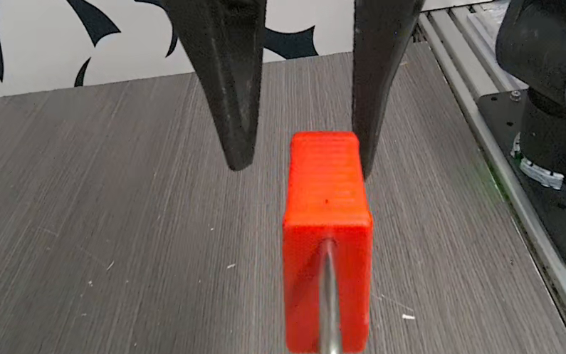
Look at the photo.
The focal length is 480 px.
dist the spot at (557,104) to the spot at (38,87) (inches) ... 26.4
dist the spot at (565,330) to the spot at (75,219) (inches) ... 15.5
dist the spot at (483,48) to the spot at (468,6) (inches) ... 4.6
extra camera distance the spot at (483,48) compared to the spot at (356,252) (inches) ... 17.0
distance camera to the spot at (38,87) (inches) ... 27.9
